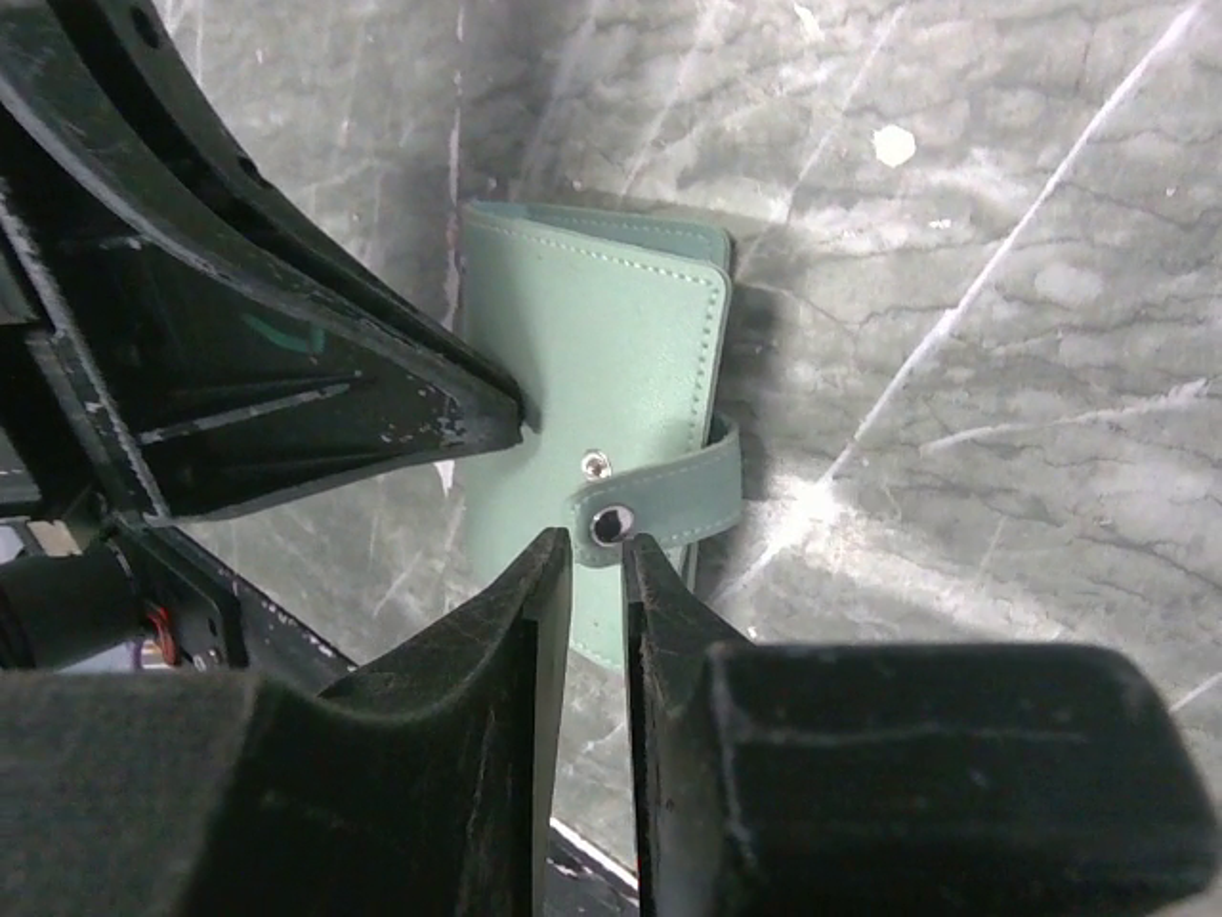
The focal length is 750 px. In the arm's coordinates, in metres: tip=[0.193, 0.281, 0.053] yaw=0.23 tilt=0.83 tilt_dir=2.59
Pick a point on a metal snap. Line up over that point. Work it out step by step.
Metal snap: at (613, 524)
Where the gripper would land: (636, 523)
Offset right in the image ≈ -0.004 m
Offset up in the image ≈ 0.000 m
Image right, in the arm's axes = (cos(yaw), sin(yaw)) = (cos(0.23), sin(0.23)) = (0.974, 0.228)
Image up, in the arm's axes = (-sin(yaw), cos(yaw)) = (-0.228, 0.974)
Move = offset right · image right + offset up · image up = -0.004 · (0.974, 0.228) + 0.000 · (-0.228, 0.974) = (-0.004, -0.001) m
Goal = tip + move = (0.193, 0.281) + (-0.004, -0.001) = (0.189, 0.280) m
Length of the move = √((-0.004)² + (-0.001)²) = 0.004 m
Lined up to begin with (within 0.02 m)? 0.004 < 0.02, so yes
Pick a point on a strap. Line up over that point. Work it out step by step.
Strap: at (680, 501)
Where the gripper would land: (636, 523)
Offset right in the image ≈ 0.005 m
Offset up in the image ≈ 0.003 m
Image right, in the arm's axes = (cos(yaw), sin(yaw)) = (cos(0.23), sin(0.23)) = (0.974, 0.228)
Image up, in the arm's axes = (-sin(yaw), cos(yaw)) = (-0.228, 0.974)
Move = offset right · image right + offset up · image up = 0.005 · (0.974, 0.228) + 0.003 · (-0.228, 0.974) = (0.004, 0.004) m
Goal = tip + move = (0.193, 0.281) + (0.004, 0.004) = (0.197, 0.285) m
Length of the move = √(0.004² + 0.004²) = 0.006 m
Lined up to begin with (within 0.02 m)? 0.006 < 0.02, so yes
